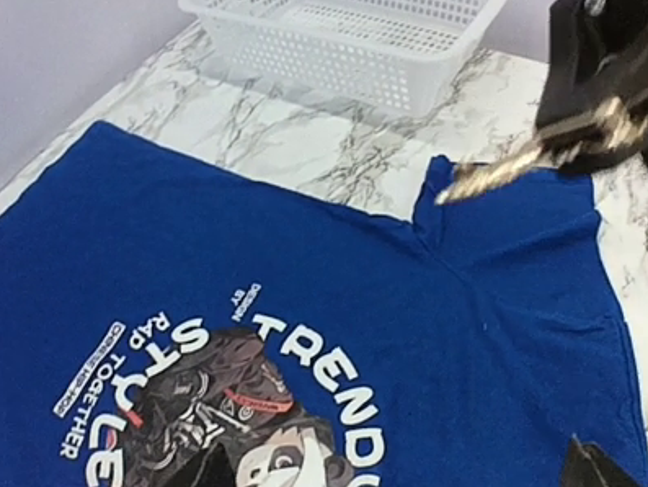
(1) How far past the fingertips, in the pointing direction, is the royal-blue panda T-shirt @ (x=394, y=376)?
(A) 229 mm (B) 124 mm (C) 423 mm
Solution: A
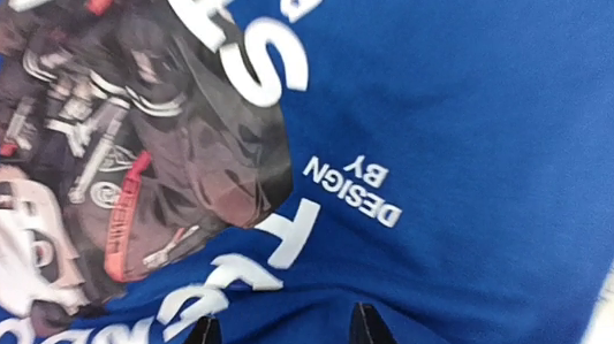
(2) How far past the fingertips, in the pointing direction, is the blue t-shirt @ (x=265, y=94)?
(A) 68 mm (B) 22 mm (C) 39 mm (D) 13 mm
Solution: A
